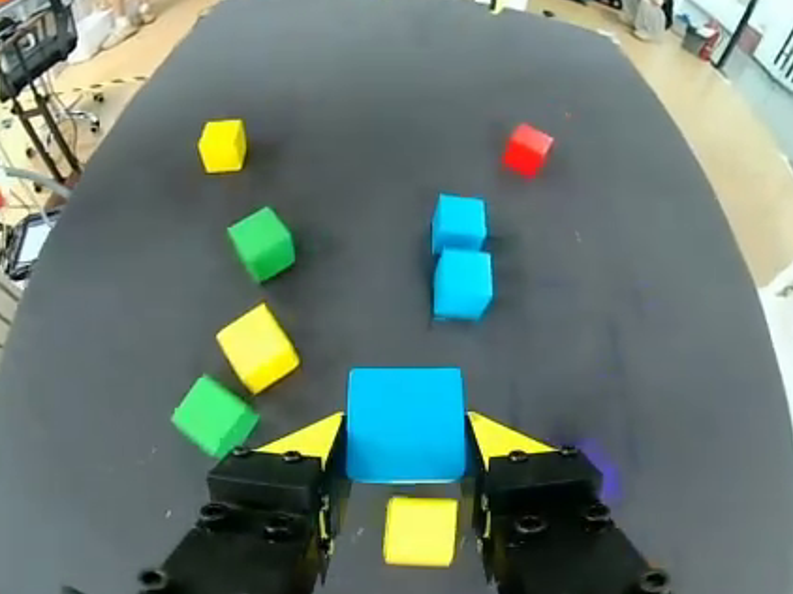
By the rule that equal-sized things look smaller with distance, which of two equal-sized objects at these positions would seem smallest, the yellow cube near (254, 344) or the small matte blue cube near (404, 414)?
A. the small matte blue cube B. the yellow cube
B. the yellow cube

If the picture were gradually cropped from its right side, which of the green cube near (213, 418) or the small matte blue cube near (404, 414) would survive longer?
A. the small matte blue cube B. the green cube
B. the green cube

